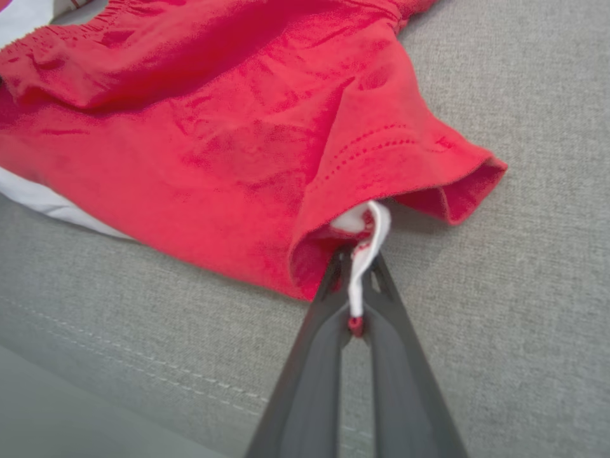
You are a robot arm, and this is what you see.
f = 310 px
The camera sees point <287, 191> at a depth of 12.2 centimetres.
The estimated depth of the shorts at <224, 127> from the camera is 14.2 centimetres.
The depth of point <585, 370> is 7.8 centimetres.
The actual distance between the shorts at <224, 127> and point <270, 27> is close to 6.3 centimetres.
